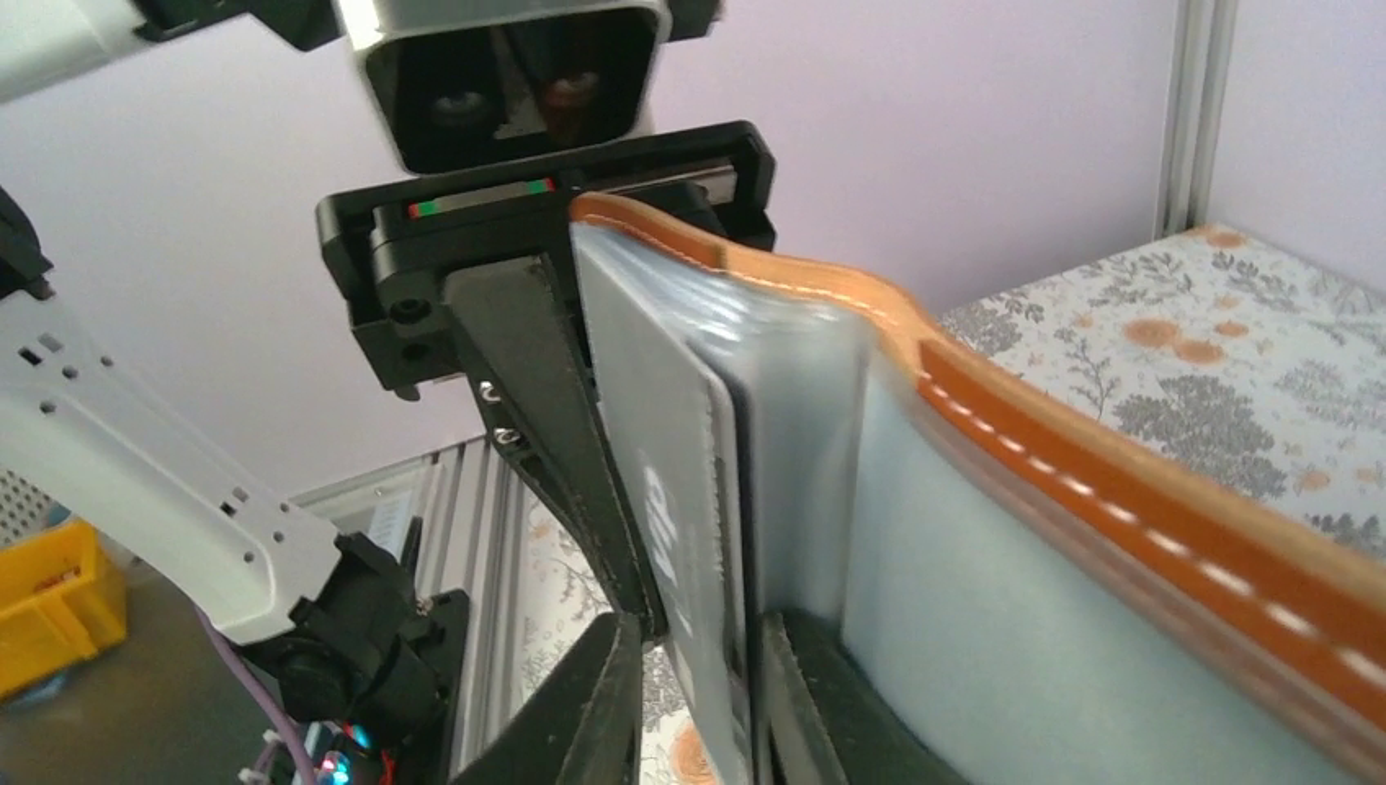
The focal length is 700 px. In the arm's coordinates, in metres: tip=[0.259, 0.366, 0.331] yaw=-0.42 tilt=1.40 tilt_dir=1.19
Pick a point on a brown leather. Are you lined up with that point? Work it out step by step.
Brown leather: at (1292, 592)
Spot straight below the gripper: (710, 648)
Gap right in the picture ~ 0.048 m
Gap up in the picture ~ -0.029 m, ignoring height (the point only appears above the landing spot because of the viewpoint)
Picture right, in the arm's axes = (cos(yaw), sin(yaw)) = (cos(-0.42), sin(-0.42)) = (0.913, -0.408)
Picture up, in the arm's axes = (-sin(yaw), cos(yaw)) = (0.408, 0.913)
Move = gap right * picture right + gap up * picture up = 0.048 * (0.913, -0.408) + (-0.029) * (0.408, 0.913) = (0.032, -0.046) m
Goal = tip + move = (0.259, 0.366) + (0.032, -0.046) = (0.291, 0.320) m
Distance to move = sqrt(0.032**2 + (-0.046)**2) = 0.056 m
Lined up (within 0.02 m)? 0.056 >= 0.02, so no
